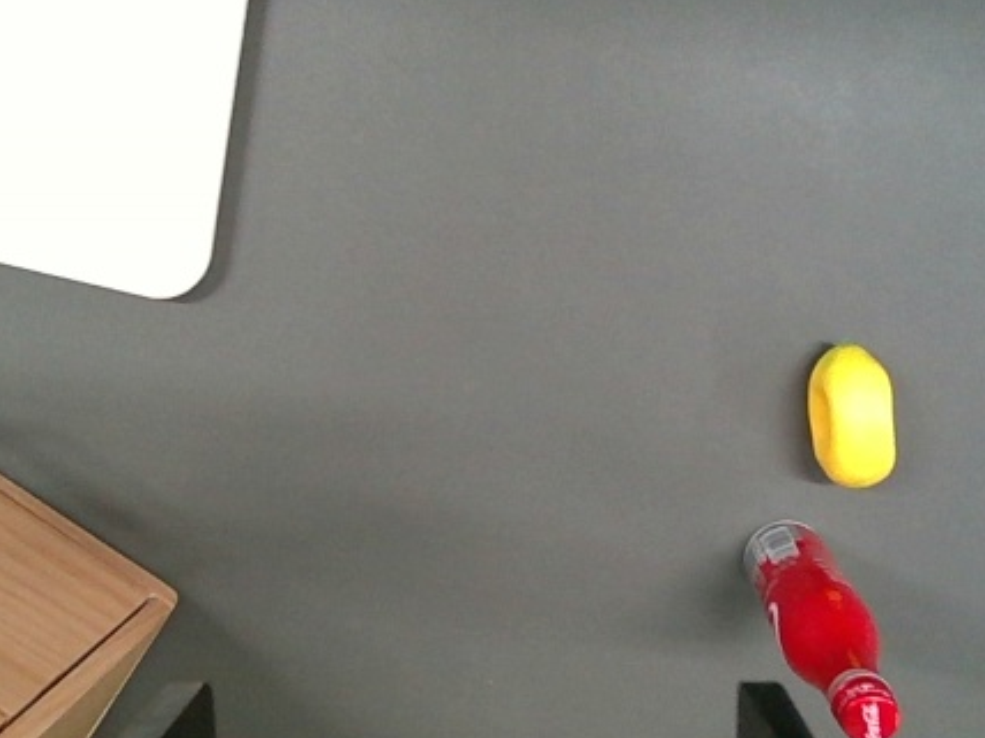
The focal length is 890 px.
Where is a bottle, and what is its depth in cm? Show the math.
Location: (820, 619)
Opposite edges: (783, 654), (868, 612)
Apparent size = sqrt((868 - 783)^2 + (654 - 612)^2) = 95 px
Real size: about 5.0 cm
Distance from the camera = focal length * real size / apparent size = 890 * 5.0 / 95 = 46.8 cm
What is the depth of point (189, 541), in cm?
59.6
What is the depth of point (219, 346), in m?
0.565
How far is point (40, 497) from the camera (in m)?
0.594
